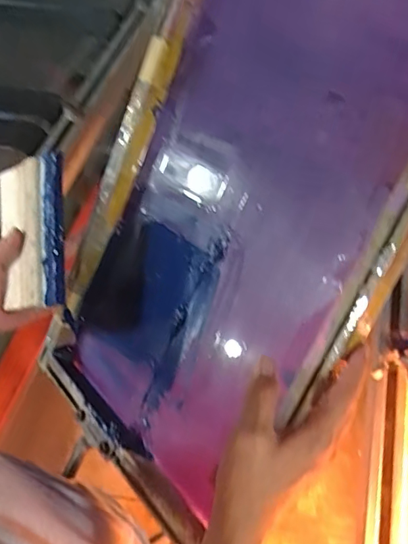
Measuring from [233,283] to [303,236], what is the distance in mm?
87

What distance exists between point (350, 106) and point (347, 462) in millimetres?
1200

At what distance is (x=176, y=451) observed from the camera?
19.82 inches

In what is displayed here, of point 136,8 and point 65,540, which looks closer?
point 65,540

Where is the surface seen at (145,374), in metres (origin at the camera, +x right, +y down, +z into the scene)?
(-0.065, 0.118, 0.564)

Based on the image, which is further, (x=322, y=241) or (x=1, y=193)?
(x=1, y=193)

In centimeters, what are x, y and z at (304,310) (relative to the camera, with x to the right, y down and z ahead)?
(8.8, 3.5, 43.3)

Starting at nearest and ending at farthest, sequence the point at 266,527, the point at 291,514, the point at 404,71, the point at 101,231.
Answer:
the point at 266,527
the point at 404,71
the point at 101,231
the point at 291,514

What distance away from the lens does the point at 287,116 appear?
487mm

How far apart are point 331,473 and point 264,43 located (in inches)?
47.92

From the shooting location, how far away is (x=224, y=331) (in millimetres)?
492

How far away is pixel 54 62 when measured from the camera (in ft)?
4.218

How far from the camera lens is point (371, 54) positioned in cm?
44.9

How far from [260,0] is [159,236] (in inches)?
9.86

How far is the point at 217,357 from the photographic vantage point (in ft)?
1.624

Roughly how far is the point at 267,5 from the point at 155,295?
305mm

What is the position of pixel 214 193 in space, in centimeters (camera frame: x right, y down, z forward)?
(1.3, -8.0, 55.9)

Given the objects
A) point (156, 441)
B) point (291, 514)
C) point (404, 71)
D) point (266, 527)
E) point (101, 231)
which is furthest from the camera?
point (291, 514)

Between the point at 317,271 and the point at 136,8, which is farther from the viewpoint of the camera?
the point at 136,8

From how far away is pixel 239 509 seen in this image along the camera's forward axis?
1.027 ft

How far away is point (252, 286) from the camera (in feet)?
1.596

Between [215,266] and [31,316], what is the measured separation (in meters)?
0.250

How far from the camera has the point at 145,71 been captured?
0.613 metres
